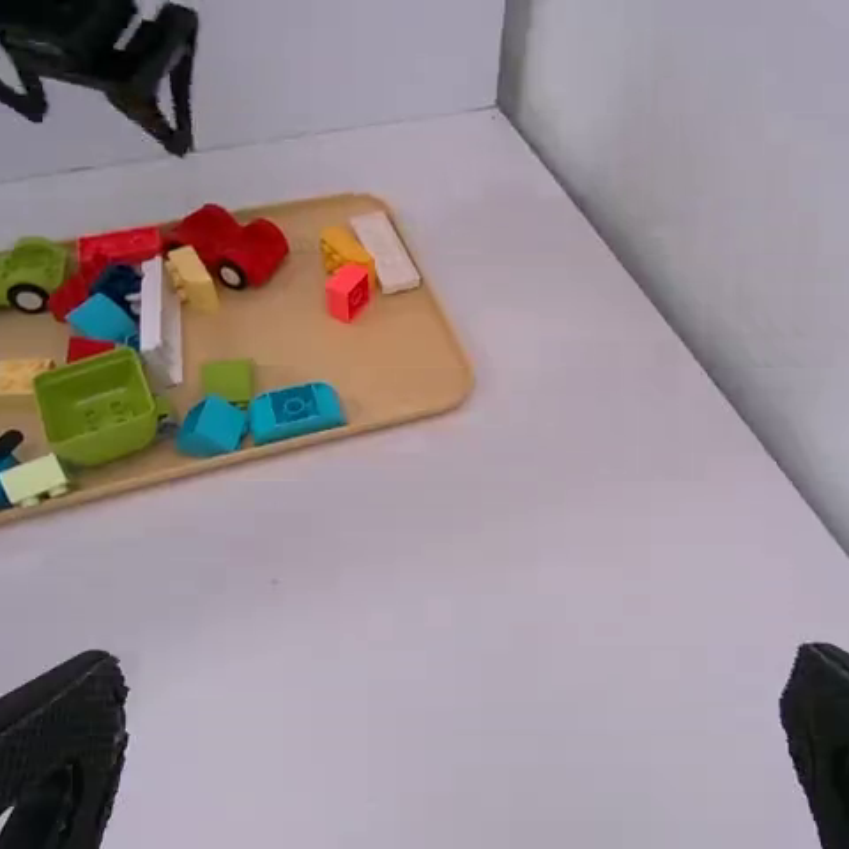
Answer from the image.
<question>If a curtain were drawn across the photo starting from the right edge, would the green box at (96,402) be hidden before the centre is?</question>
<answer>No</answer>
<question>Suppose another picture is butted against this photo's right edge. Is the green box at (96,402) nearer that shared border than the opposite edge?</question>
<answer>No</answer>
